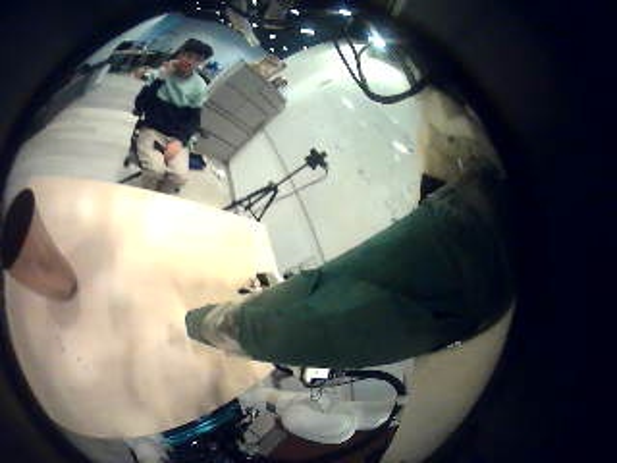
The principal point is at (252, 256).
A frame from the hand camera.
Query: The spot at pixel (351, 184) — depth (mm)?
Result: 861
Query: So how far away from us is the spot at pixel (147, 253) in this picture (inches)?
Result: 14.4
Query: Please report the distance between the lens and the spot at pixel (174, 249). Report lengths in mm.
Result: 439
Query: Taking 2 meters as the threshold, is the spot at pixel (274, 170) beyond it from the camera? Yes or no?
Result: No.
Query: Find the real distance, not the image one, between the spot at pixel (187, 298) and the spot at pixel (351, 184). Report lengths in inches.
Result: 47.9
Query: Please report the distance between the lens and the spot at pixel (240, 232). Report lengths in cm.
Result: 73.4
